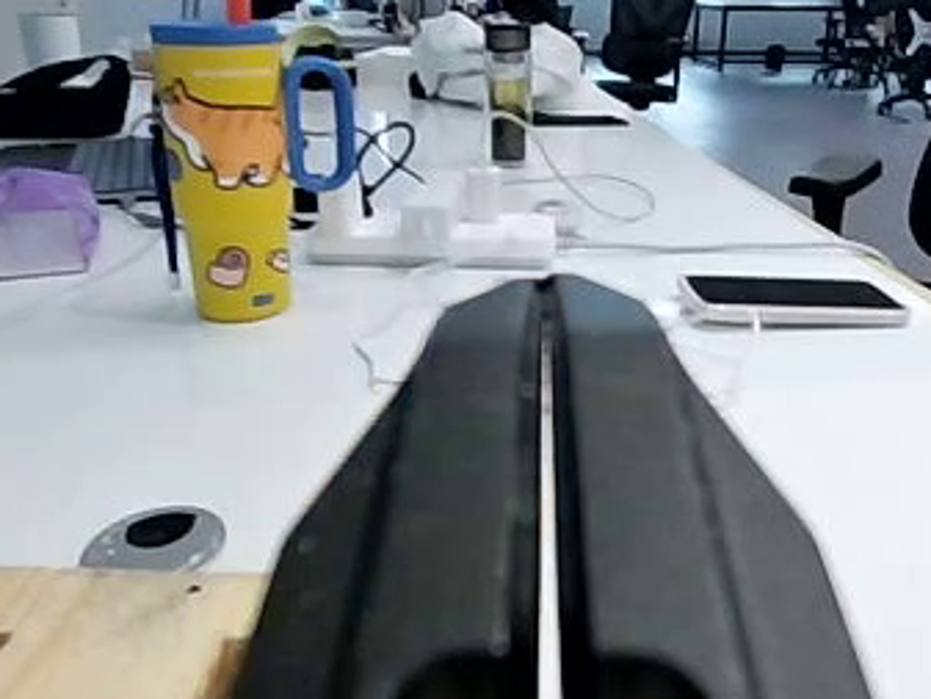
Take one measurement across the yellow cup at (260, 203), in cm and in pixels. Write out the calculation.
True size ≈ 20.5 cm
Edge pixels: (249, 27), (268, 316)
Size in the image = √((268 - 249)² + (316 - 27)²) = 290 px
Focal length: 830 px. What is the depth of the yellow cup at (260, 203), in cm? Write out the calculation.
Distance = focal length × true size / size in the image = 830 × 20.5 / 290 = 58.7 cm
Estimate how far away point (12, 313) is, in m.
0.62
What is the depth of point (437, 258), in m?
0.72
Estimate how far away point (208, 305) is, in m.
0.61
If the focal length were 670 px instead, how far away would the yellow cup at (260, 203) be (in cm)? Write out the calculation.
Distance = focal length × true size / size in the image = 670 × 20.5 / 290 = 47.4 cm
